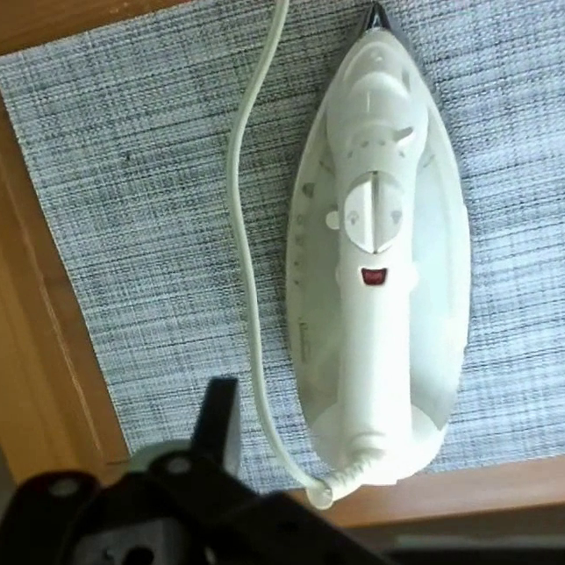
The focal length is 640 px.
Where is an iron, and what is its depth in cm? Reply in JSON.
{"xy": [375, 343], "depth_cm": 30.7}
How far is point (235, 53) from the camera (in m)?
0.39
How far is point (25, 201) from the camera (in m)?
0.44
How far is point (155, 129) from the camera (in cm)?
41.1
